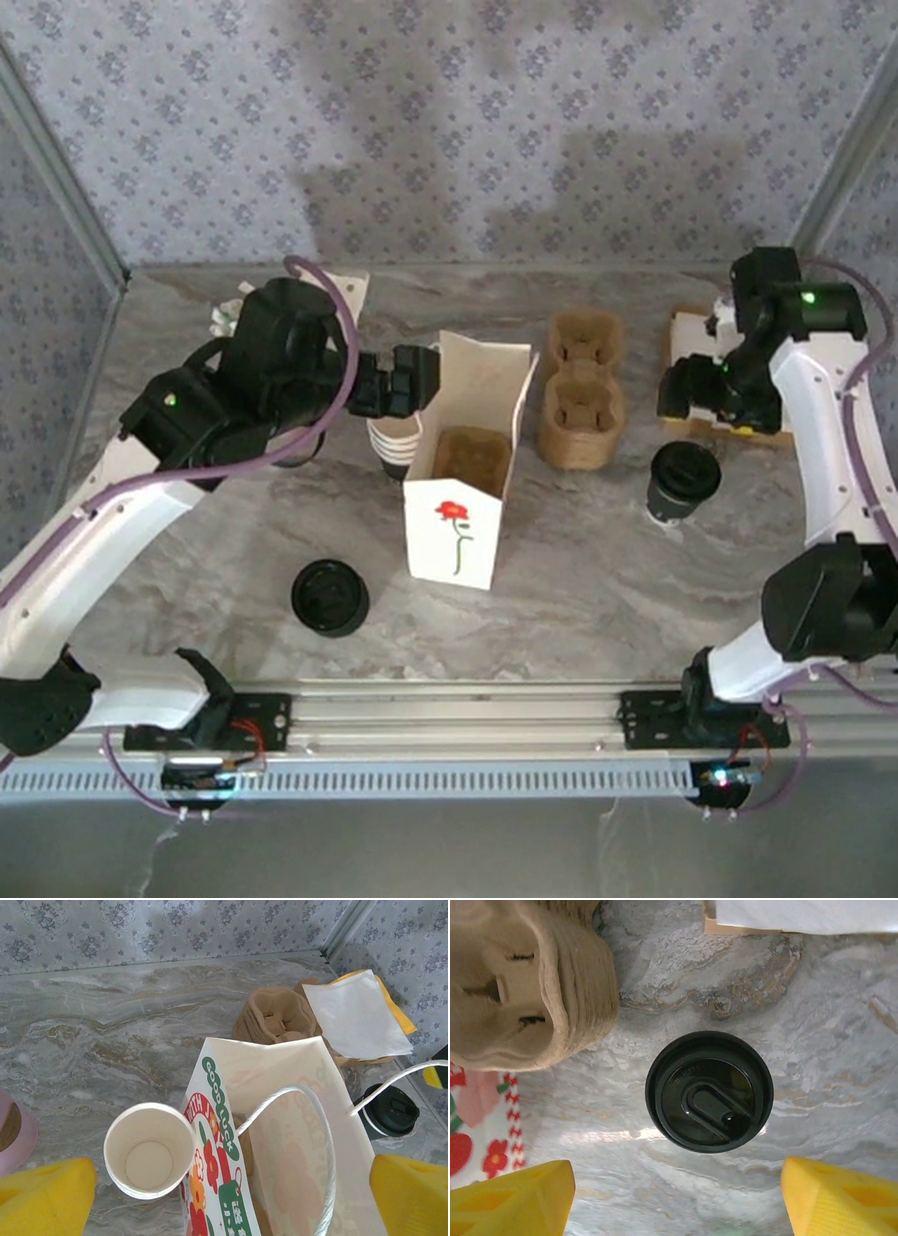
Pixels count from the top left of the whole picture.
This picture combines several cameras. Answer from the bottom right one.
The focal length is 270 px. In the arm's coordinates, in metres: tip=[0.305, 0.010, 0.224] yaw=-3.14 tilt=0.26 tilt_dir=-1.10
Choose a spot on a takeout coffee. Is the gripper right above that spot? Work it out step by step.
Takeout coffee: at (709, 1091)
Where the gripper would land: (692, 1095)
Error right in the picture ≈ 0.011 m
Error up in the picture ≈ 0.003 m
Picture right, in the arm's axes = (cos(yaw), sin(yaw)) = (cos(-3.14), sin(-3.14)) = (-1.000, -0.002)
Picture up, in the arm's axes = (-sin(yaw), cos(yaw)) = (0.002, -1.000)
Move = error right * picture right + error up * picture up = 0.011 * (-1.000, -0.002) + 0.003 * (0.002, -1.000) = (-0.011, -0.003) m
New position = tip + move = (0.305, 0.010) + (-0.011, -0.003) = (0.294, 0.007) m
Distance to move = sqrt((-0.011)^2 + (-0.003)^2) = 0.011 m
Lined up (within 0.02 m)? 0.011 < 0.02, so yes
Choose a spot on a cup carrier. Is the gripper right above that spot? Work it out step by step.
Cup carrier: at (528, 992)
Where the gripper would land: (692, 1095)
Error right in the picture ≈ -0.126 m
Error up in the picture ≈ 0.070 m
Picture right, in the arm's axes = (cos(yaw), sin(yaw)) = (cos(-3.14), sin(-3.14)) = (-1.000, -0.002)
Picture up, in the arm's axes = (-sin(yaw), cos(yaw)) = (0.002, -1.000)
Move = error right * picture right + error up * picture up = -0.126 * (-1.000, -0.002) + 0.070 * (0.002, -1.000) = (0.126, -0.070) m
New position = tip + move = (0.305, 0.010) + (0.126, -0.070) = (0.431, -0.060) m
Distance to move = sqrt(0.126^2 + (-0.070)^2) = 0.144 m
Lined up (within 0.02 m)? 0.144 >= 0.02, so no
